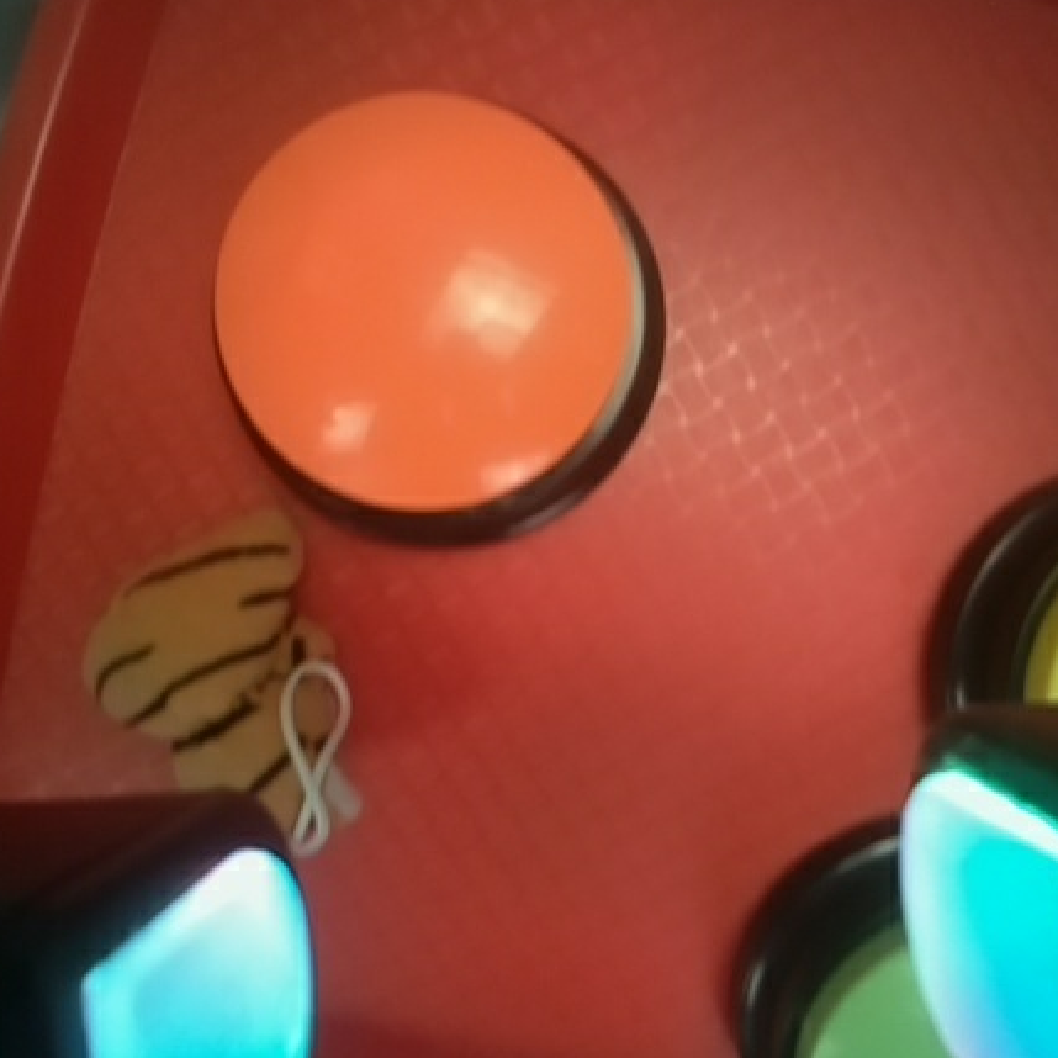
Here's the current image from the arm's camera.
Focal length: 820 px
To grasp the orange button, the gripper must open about 80 mm.
